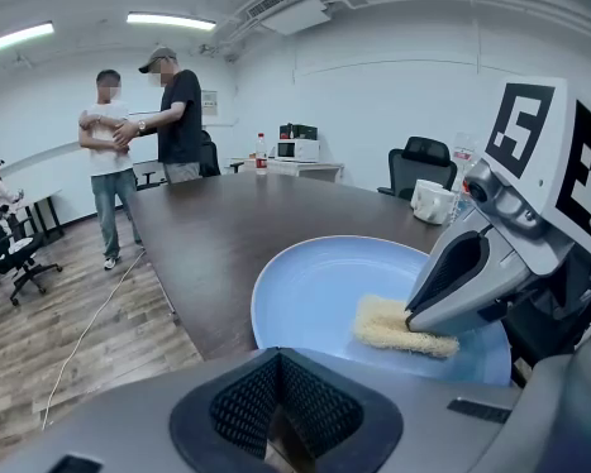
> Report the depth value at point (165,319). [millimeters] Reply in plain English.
Point (165,319) sits about 1019 mm away.
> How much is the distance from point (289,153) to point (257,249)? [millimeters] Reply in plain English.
Just about 2319 mm.
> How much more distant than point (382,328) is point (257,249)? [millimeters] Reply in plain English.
That's about 151 mm.
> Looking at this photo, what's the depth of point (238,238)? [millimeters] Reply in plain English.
About 323 mm.
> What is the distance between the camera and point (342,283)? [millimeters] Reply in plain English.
Looks like 220 mm.
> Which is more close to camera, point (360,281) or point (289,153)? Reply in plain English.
Point (360,281) sits closer.
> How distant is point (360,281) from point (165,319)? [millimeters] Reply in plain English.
About 1321 mm.
